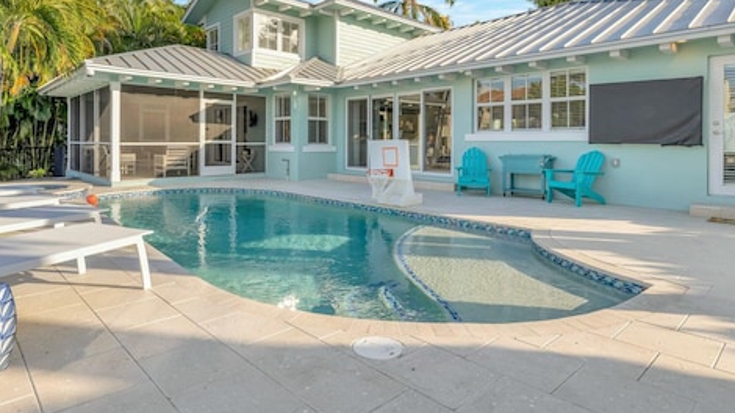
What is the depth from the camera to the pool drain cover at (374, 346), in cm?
272.9
